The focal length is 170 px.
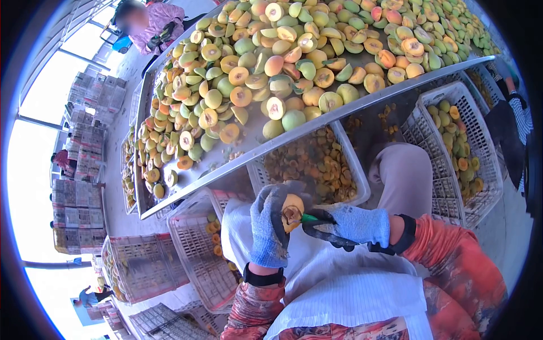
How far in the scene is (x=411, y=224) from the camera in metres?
0.188

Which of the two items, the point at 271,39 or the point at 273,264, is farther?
the point at 271,39

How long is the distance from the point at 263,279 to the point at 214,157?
15.93 inches

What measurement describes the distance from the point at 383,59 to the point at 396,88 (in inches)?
4.18

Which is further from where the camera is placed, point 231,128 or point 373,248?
point 231,128

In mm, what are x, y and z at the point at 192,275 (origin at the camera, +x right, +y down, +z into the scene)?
(-387, 485, 664)

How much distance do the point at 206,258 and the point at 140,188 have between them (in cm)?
50.7

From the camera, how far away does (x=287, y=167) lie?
69.0 centimetres

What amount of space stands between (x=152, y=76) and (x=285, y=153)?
1.128 metres

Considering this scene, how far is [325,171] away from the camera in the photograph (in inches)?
24.99

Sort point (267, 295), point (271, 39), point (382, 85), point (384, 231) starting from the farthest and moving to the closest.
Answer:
point (271, 39), point (382, 85), point (267, 295), point (384, 231)

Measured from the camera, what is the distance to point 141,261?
607 mm

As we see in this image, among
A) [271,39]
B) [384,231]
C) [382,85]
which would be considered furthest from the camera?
[271,39]

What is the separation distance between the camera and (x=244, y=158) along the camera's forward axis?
43.3 cm

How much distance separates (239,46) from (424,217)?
62.3 centimetres

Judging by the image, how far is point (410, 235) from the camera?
177 mm

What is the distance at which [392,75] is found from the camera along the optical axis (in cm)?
32.5

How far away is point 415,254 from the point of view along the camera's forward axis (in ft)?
0.579

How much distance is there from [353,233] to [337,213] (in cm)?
3.8

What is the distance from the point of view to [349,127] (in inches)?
30.11

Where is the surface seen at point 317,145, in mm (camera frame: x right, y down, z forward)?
(173, -113, 669)

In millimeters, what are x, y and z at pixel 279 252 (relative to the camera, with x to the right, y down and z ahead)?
(9, 116, 242)

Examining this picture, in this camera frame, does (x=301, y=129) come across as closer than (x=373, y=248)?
No
